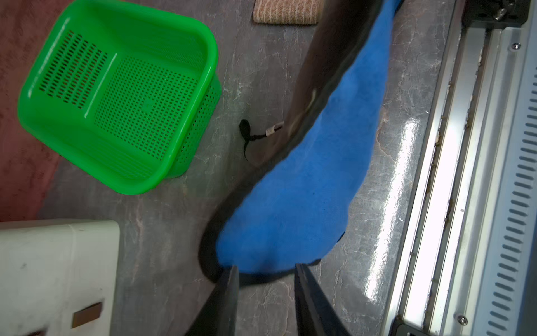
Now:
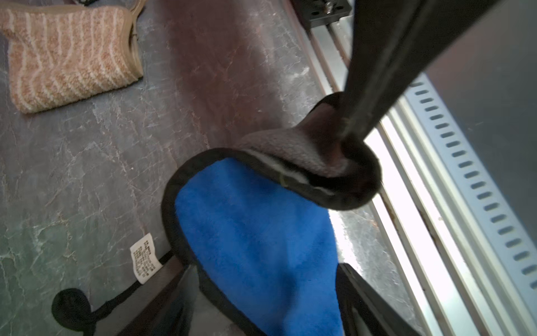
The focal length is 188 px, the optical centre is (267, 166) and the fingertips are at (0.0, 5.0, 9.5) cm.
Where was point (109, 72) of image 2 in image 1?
[305, 13]
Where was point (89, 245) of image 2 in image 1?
[258, 104]
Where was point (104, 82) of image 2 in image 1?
[299, 18]
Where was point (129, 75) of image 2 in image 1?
[313, 19]
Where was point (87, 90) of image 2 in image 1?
[288, 19]
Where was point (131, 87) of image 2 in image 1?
[310, 27]
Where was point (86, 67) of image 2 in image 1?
[295, 6]
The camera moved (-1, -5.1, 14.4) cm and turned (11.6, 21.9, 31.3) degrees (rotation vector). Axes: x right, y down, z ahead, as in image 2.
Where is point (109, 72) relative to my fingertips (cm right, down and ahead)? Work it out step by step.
Match in image 1: (305, 13)
Lens distortion: small, but non-square pixels can throw off triangulation
Depth by eye ≈ 20.3 cm
Right of the camera ≈ -17.1 cm
Down from the camera ≈ -9.5 cm
Offset = (right, down, depth) − fingertips = (-17.1, -9.5, 20.3) − (0.0, 5.0, 9.5) = (-17.1, -14.5, 10.8) cm
Would the fingertips close on that exact spot? no
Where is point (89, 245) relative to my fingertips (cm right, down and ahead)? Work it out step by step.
Match in image 1: (258, 104)
Lens distortion: small
With the camera's turn undone = (258, 104) rotated by (-11.6, -21.9, -31.3) degrees = (162, 173)
Parallax in x = 162 − 89 = 73 px
Pixels from centre = 162 − 267 = -105 px
Depth = (focal length × move right − pixels from centre × move ahead) ÷ parallax = (188 × (-1) − (-105) × 14.4) ÷ 73 = (-188 − (-1512)) ÷ 73 = 1324 ÷ 73 = 18.1 cm
Right of the camera ≈ -17.1 cm
Down from the camera ≈ 7.1 cm
Offset = (right, down, depth) − fingertips = (-17.1, 7.1, 18.1) − (0.0, 5.0, 9.5) = (-17.1, 2.1, 8.6) cm
Would the fingertips close on that exact spot? no
